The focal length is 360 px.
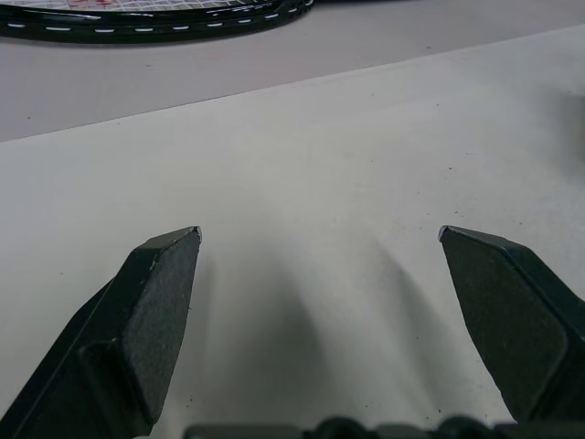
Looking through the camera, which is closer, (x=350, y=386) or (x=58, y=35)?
(x=350, y=386)

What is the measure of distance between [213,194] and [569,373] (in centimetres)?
13.3

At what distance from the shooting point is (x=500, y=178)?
18.3 cm

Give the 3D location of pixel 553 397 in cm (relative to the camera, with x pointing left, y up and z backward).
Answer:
(-4.6, -3.1, -6.2)

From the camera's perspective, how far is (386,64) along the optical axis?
0.267 m

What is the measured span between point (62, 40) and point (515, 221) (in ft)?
0.950

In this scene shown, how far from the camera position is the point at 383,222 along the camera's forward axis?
0.155m

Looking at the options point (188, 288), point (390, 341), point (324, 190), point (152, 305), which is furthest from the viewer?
point (324, 190)

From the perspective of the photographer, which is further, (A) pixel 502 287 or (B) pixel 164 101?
(B) pixel 164 101

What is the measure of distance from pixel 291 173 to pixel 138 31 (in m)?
0.156

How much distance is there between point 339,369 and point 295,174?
9.2 cm

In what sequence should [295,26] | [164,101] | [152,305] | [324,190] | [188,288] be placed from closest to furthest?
[152,305], [188,288], [324,190], [164,101], [295,26]

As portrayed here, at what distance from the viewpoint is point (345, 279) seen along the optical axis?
0.135 m

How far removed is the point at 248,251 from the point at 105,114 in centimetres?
12.2

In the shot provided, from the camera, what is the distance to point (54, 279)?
123 millimetres

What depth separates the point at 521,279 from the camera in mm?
69

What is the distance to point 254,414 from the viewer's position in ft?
0.331

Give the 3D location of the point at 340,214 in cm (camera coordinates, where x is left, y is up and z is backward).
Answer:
(-2.1, 0.3, -15.7)

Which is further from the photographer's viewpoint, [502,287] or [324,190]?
[324,190]

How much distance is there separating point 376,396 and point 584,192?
6.20 inches

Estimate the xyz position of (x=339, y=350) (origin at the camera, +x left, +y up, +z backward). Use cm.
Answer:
(-1.5, -4.2, -11.6)

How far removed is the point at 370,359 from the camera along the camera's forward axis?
0.378 ft

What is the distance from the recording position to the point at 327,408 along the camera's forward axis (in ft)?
0.342
